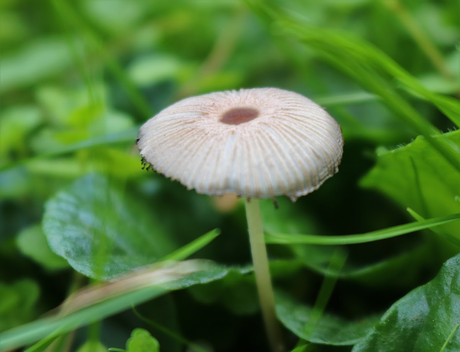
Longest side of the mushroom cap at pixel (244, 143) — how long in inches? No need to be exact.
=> 1 inch
